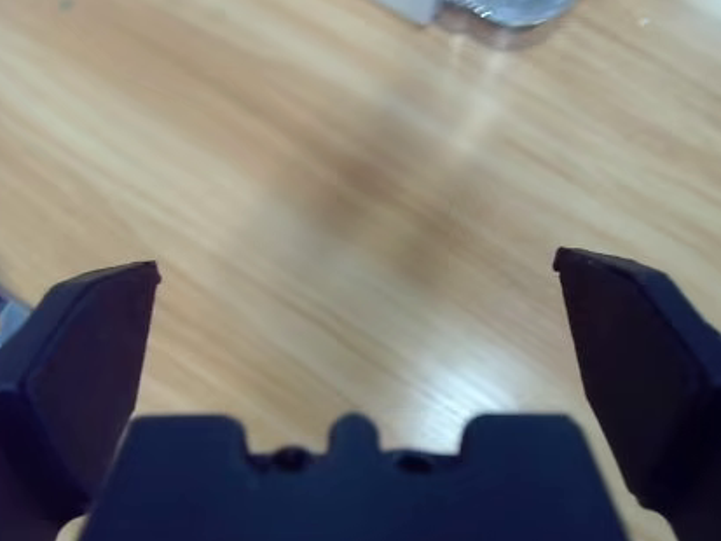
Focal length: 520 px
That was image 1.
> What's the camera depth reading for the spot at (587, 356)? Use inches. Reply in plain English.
Roughly 4.2 in.
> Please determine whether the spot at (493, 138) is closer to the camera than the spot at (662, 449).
no
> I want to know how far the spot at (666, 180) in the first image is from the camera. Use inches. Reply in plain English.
It's roughly 11.7 in from the lens.
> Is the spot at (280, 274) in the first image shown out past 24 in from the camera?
no
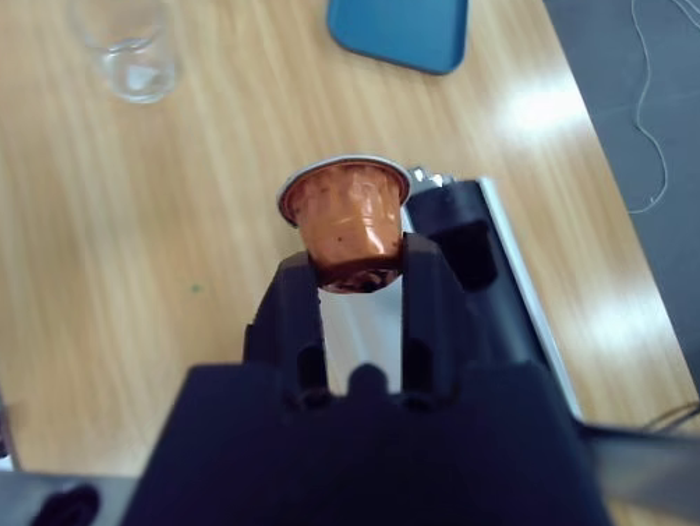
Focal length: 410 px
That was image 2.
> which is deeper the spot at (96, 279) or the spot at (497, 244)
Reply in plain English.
The spot at (96, 279) is farther.
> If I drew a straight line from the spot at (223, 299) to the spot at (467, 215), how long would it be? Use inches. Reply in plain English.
They're about 10.2 in apart.
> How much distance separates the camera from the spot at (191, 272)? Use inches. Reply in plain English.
About 15.6 in.
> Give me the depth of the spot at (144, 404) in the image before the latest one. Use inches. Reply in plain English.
The camera is 11.8 in from the spot at (144, 404) in the image before the latest one.
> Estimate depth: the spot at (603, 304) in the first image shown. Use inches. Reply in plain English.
The camera is 4.0 in from the spot at (603, 304) in the first image shown.
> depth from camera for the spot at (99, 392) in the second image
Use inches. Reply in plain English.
Looks like 14.2 in.
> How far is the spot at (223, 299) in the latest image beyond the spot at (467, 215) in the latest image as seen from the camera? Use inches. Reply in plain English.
Looks like 6.8 in.
